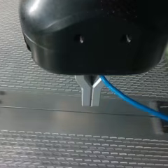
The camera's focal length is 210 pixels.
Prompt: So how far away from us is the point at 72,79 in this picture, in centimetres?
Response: 62.6 cm

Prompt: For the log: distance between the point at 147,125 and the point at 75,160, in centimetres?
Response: 20.8 cm

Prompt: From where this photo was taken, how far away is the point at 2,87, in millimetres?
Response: 580 mm

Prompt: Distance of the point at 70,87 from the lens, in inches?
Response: 23.7 in

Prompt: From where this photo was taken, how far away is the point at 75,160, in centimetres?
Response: 46.2 cm

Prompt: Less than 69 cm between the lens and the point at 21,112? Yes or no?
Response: yes

